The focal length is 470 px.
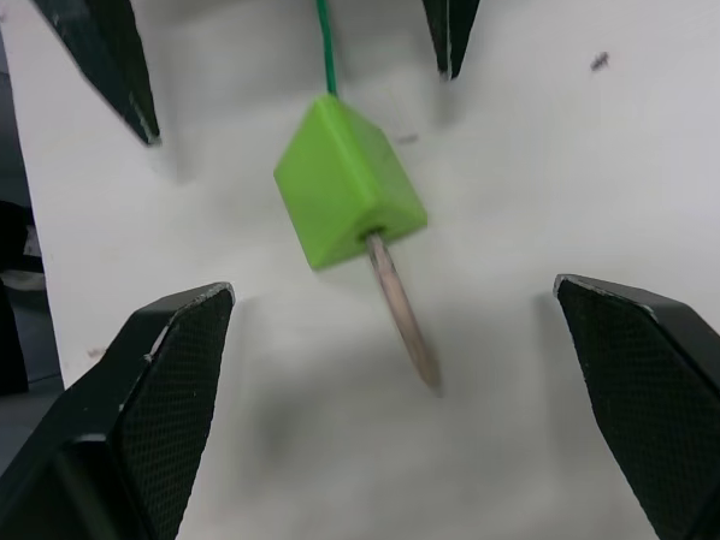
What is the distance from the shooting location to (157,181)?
0.129 metres

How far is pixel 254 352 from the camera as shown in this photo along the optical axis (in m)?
0.113

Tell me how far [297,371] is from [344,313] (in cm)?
1.8

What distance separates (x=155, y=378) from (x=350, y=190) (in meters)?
0.052

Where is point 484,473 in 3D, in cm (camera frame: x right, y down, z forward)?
(2.6, 4.3, 10.1)

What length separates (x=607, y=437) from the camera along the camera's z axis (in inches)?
3.36

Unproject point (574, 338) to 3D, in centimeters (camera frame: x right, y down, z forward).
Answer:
(4.4, 1.4, 9.7)

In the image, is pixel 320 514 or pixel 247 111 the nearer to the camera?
pixel 320 514

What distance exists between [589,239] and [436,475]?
68 millimetres

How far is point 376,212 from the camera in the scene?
0.097 meters

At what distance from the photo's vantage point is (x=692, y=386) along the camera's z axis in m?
0.064

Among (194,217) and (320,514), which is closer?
(320,514)

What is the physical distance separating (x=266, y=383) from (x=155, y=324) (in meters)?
0.044

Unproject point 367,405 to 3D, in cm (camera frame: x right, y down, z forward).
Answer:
(0.2, 3.1, 10.8)

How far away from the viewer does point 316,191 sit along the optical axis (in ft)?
0.342

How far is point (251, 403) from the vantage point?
0.353 feet

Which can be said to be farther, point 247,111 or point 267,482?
point 247,111

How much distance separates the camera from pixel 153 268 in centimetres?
12.2

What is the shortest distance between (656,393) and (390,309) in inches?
2.27

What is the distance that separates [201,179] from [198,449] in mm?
74

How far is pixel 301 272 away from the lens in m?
0.119
